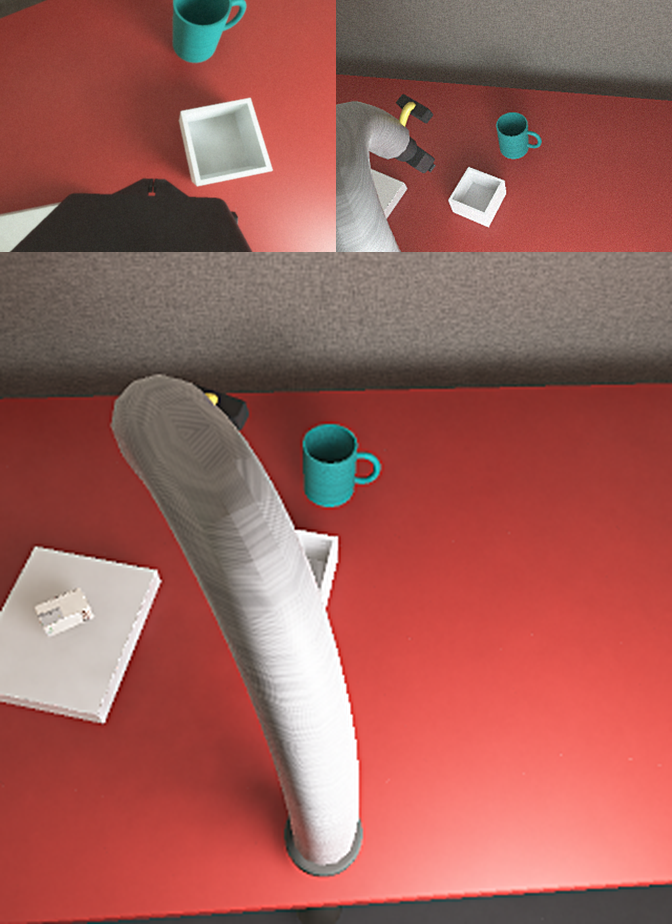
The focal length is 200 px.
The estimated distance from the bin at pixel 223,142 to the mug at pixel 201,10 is 217 millimeters.
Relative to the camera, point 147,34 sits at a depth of 360 millimeters.
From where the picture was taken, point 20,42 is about 359 millimeters away.
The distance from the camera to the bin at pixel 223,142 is 323 millimeters.
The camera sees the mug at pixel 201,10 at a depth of 323 millimeters.
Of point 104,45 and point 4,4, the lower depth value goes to point 104,45.
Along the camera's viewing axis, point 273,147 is 324 millimeters out.
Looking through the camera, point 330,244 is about 300 millimeters away.
